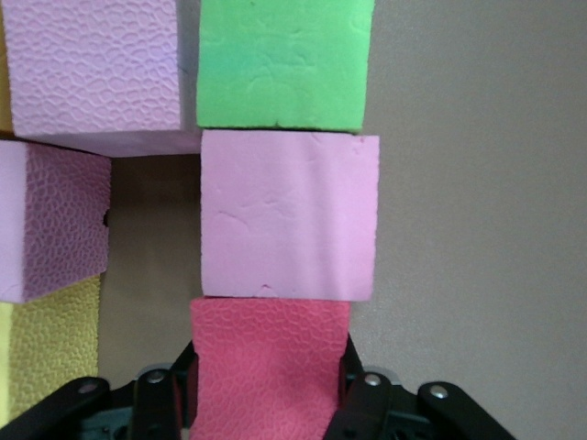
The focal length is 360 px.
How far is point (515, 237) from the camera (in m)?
0.184
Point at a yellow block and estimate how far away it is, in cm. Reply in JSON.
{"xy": [48, 334], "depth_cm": 15.1}
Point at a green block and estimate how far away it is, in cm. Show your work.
Location: (284, 61)
Endpoints: (200, 60), (367, 66)
Size in the image = √((367 - 200)² + (66 - 60)²) = 167 px
Real size ≈ 5.8 cm
Distance from the camera = focal length × real size / size in the image = 360 × 5.8 / 167 = 12.5 cm
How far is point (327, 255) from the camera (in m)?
0.126
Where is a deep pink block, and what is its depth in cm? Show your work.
Location: (270, 353)
Endpoints: (199, 368), (337, 368)
Size in the image = 337 - 199 = 138 px
Real size ≈ 5.0 cm
Distance from the camera = focal length × real size / size in the image = 360 × 5.0 / 138 = 13.0 cm
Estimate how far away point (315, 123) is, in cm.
12.3
